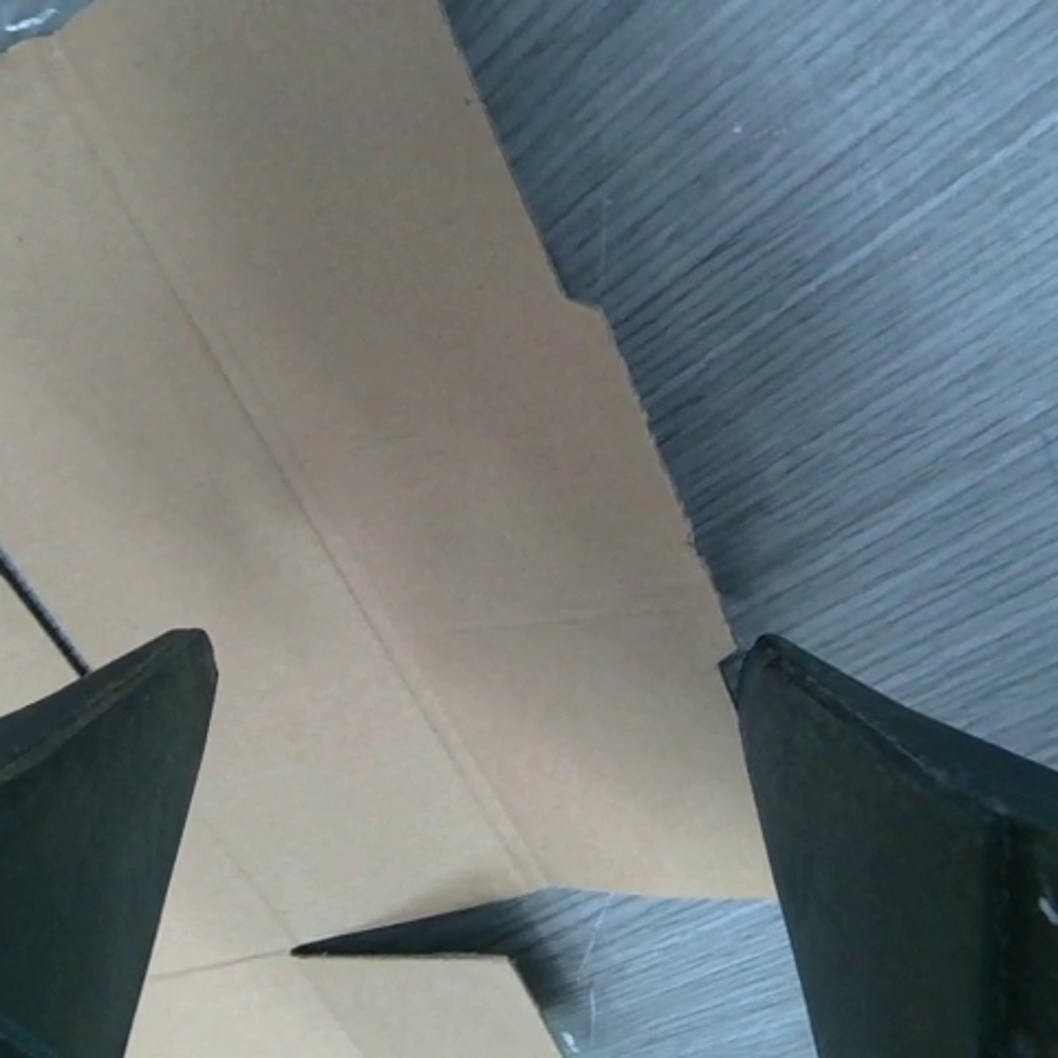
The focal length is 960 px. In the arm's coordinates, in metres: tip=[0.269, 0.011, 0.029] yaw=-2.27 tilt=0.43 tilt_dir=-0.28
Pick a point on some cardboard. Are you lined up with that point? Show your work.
Cardboard: at (150, 318)
Spot straight below the gripper: (490, 591)
Error right in the image ≈ -0.054 m
Error up in the image ≈ 0.046 m
Image right, in the arm's axes = (cos(yaw), sin(yaw)) = (cos(-2.27), sin(-2.27)) = (-0.644, -0.765)
Image up, in the arm's axes = (-sin(yaw), cos(yaw)) = (0.765, -0.644)
Move = error right × image right + error up × image up = -0.054 × (-0.644, -0.765) + 0.046 × (0.765, -0.644) = (0.070, 0.012) m
New position = tip + move = (0.269, 0.011) + (0.070, 0.012) = (0.339, 0.023) m
Distance to move = √(0.070² + 0.012²) = 0.071 m
Lined up (within 0.02 m)? 0.071 ≥ 0.02, so no
